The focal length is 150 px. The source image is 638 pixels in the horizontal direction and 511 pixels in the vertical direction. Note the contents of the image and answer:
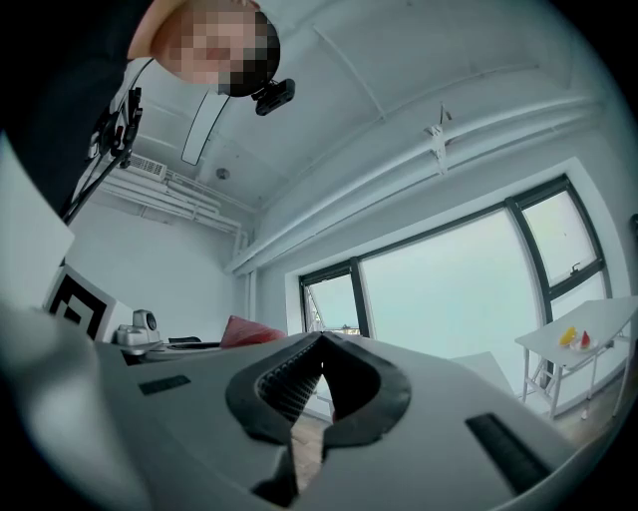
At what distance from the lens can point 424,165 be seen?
78.7 cm

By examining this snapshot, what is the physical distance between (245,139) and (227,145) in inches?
10.31

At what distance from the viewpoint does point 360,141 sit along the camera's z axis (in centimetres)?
143.3

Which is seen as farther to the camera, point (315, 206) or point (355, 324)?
point (355, 324)

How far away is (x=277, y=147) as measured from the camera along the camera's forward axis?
1.683 meters

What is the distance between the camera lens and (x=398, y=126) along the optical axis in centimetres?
115.3

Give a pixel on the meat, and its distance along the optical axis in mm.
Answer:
(248, 331), 130 mm

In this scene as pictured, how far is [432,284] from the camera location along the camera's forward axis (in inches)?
44.94

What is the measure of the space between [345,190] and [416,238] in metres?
0.828

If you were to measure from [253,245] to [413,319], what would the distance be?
1794mm

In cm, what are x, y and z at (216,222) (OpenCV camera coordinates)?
(-169.1, -52.8, 212.5)

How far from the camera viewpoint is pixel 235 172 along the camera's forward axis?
1.922 meters

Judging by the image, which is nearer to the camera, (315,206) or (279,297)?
(315,206)

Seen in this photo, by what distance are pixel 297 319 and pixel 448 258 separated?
1.790 m

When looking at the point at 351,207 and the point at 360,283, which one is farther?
the point at 360,283

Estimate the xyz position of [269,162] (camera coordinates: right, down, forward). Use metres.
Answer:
(-0.731, -1.304, 1.871)

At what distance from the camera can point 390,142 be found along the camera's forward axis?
1189 millimetres

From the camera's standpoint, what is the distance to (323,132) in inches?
60.67
